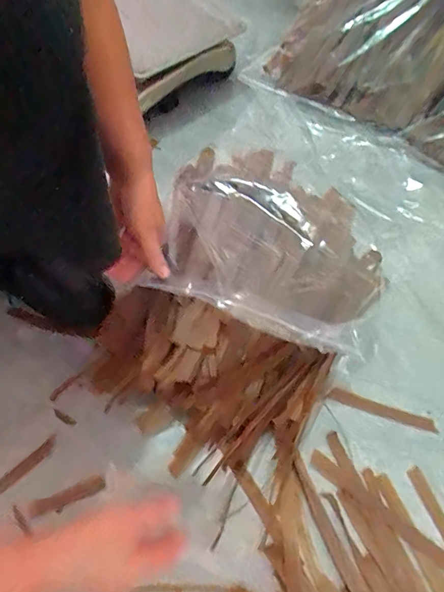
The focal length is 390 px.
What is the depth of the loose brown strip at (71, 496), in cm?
46.2
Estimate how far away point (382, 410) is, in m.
0.51
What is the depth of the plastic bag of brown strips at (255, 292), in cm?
50.3
